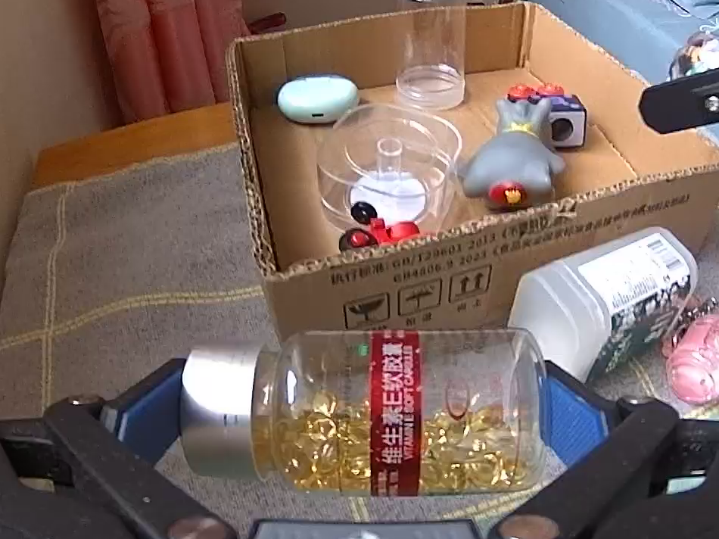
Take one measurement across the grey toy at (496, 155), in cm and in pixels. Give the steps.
True size ≈ 5.2 cm
Endpoints: (462, 164), (550, 143)
Apparent size = √((550 - 462)² + (164 - 143)²) = 90 px
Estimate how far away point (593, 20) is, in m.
1.01
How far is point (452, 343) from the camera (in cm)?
13.0
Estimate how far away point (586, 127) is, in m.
0.35
